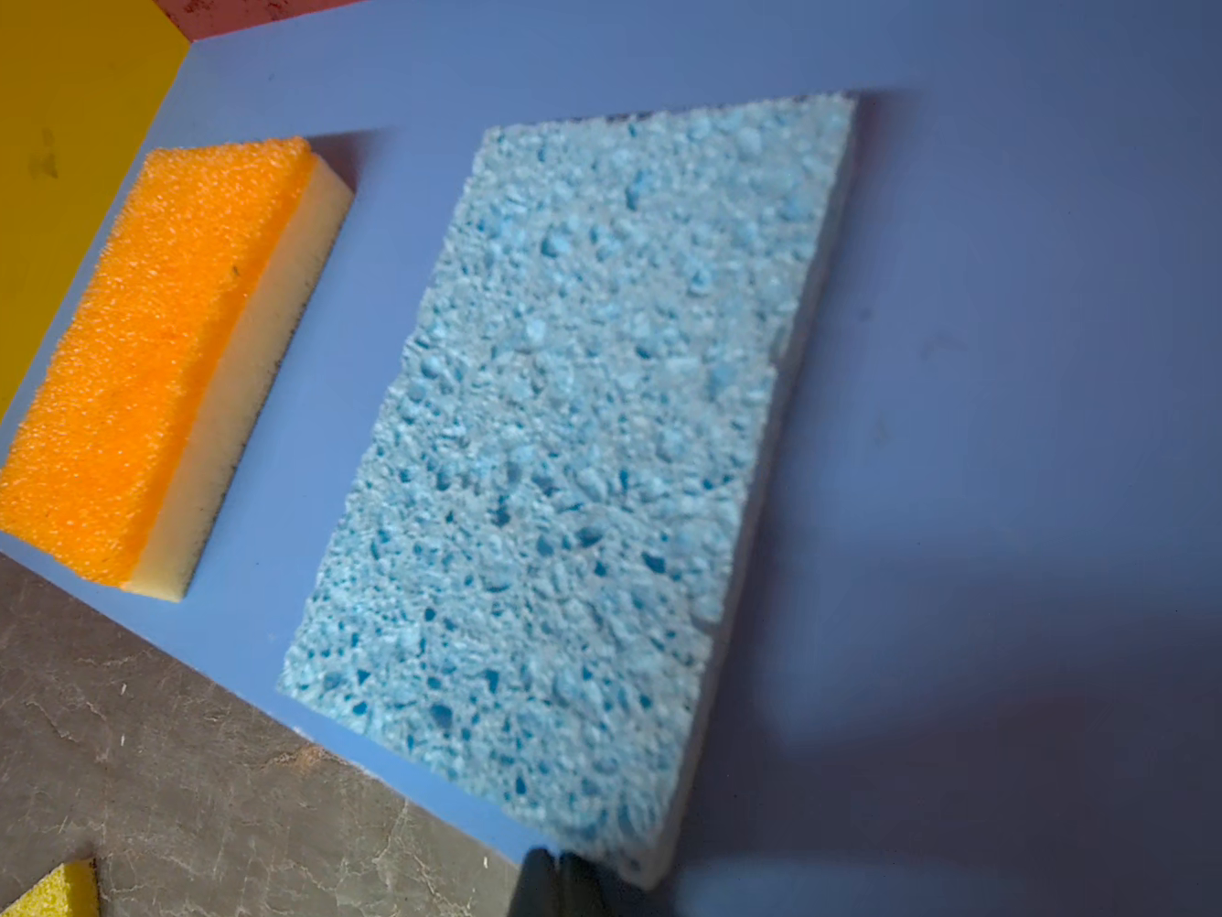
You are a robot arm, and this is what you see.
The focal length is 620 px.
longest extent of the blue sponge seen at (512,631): 4.6 inches
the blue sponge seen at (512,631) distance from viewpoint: 4.0 inches
